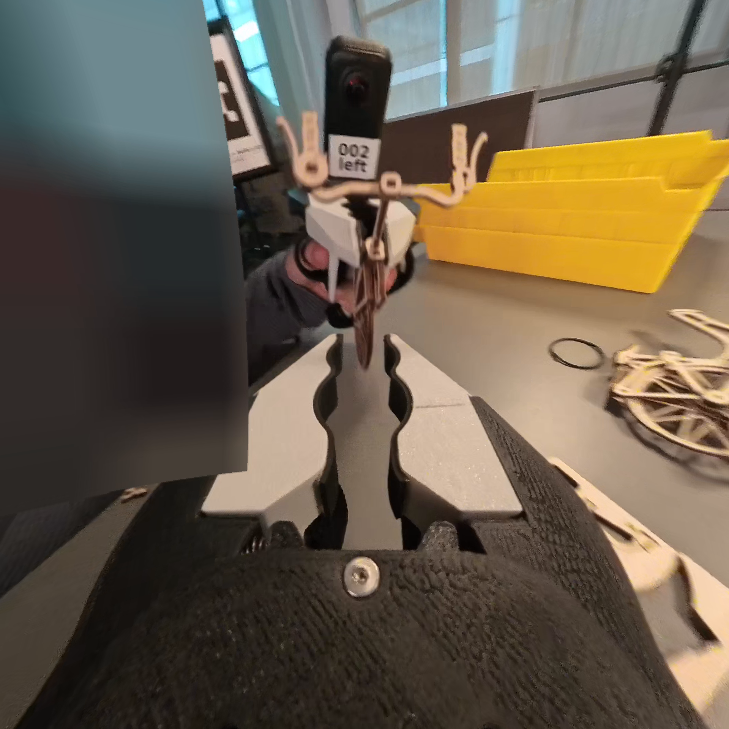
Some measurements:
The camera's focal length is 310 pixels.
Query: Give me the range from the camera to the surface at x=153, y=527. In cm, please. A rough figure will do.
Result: 6 centimeters
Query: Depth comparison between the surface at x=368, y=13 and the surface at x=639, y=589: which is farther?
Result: the surface at x=368, y=13
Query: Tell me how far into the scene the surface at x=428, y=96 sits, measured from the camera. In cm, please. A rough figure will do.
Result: 243 centimeters
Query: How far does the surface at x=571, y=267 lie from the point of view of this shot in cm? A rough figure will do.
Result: 33 centimeters
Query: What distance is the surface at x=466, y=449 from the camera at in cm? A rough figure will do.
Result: 8 centimeters
